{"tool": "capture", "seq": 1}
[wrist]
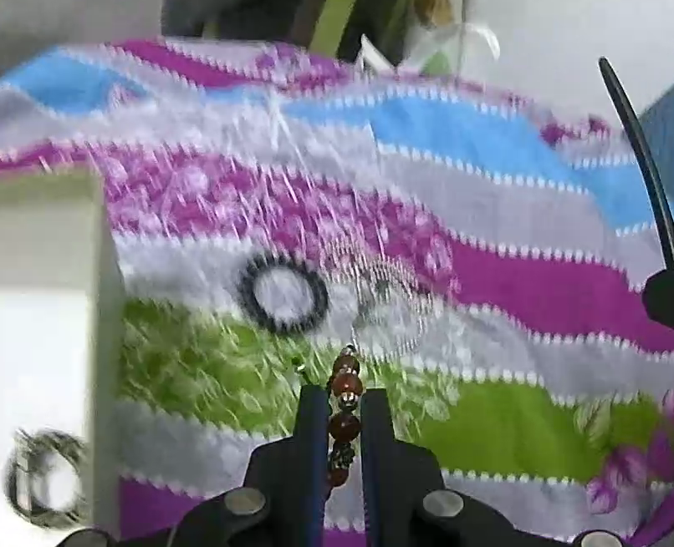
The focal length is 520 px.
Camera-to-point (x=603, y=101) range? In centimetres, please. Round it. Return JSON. {"value_cm": 55}
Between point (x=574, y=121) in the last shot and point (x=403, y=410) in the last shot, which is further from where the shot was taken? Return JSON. {"value": "point (x=574, y=121) in the last shot"}
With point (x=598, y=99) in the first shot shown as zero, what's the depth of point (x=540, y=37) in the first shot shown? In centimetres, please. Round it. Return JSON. {"value_cm": 8}
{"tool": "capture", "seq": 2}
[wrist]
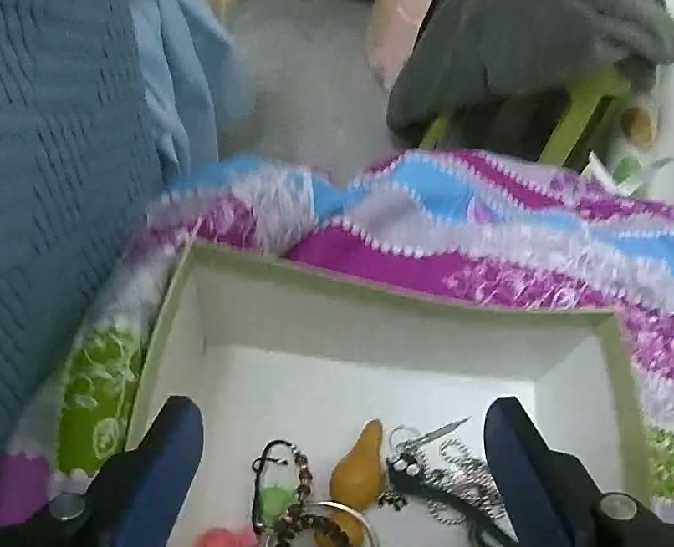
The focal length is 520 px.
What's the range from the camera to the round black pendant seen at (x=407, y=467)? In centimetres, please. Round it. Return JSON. {"value_cm": 30}
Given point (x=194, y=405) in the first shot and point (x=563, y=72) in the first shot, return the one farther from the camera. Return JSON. {"value": "point (x=563, y=72) in the first shot"}
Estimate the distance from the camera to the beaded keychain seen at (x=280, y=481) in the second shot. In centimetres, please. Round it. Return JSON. {"value_cm": 29}
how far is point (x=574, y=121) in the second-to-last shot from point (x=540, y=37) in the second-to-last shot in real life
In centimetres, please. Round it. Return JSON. {"value_cm": 26}
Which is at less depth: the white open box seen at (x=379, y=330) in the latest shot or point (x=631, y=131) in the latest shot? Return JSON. {"value": "white open box seen at (x=379, y=330) in the latest shot"}
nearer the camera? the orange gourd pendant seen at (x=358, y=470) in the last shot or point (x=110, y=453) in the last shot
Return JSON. {"value": "point (x=110, y=453) in the last shot"}
